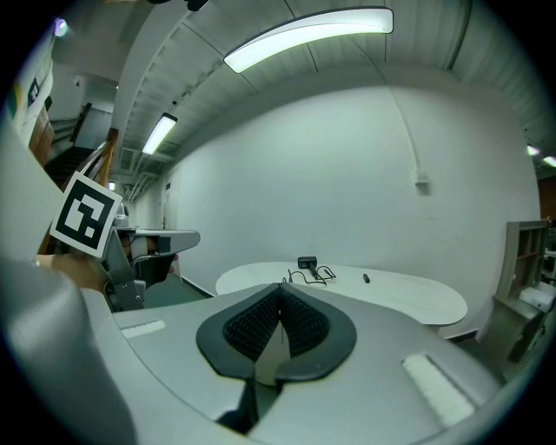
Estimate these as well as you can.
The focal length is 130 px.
which nearer point x=400, y=238 vs point x=197, y=117: Point x=400, y=238
sensor-to-point x=278, y=229 distance: 102.9 cm
depth at point x=378, y=150: 69.3 cm
camera depth of point x=187, y=116: 142.3 cm
depth of point x=165, y=252: 11.9 cm
